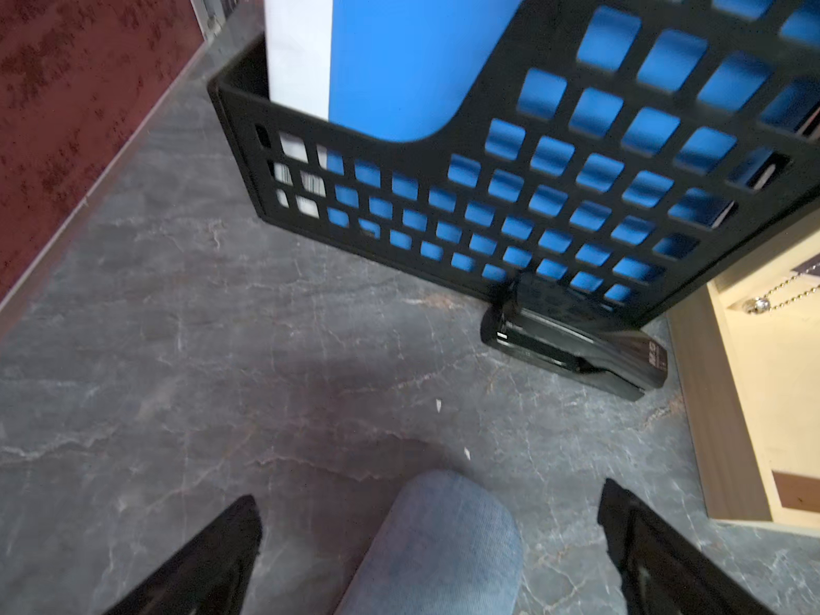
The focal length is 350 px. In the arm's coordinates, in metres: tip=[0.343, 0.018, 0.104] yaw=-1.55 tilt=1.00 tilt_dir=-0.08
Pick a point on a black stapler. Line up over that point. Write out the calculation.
Black stapler: pixel (548, 327)
Going straight down, the gripper lands at: (414, 516)
Offset right in the picture ≈ 0.069 m
Offset up in the picture ≈ 0.083 m
Picture right, in the arm's axes = (cos(yaw), sin(yaw)) = (cos(-1.55), sin(-1.55)) = (0.021, -1.000)
Picture up, in the arm's axes = (-sin(yaw), cos(yaw)) = (1.000, 0.021)
Move = offset right · picture right + offset up · picture up = 0.069 · (0.021, -1.000) + 0.083 · (1.000, 0.021) = (0.084, -0.067) m
Target = tip + move = (0.343, 0.018) + (0.084, -0.067) = (0.427, -0.049) m
Distance to move = √(0.084² + (-0.067)²) = 0.107 m
Lined up already (within 0.02 m)? 0.107 ≥ 0.02, so no
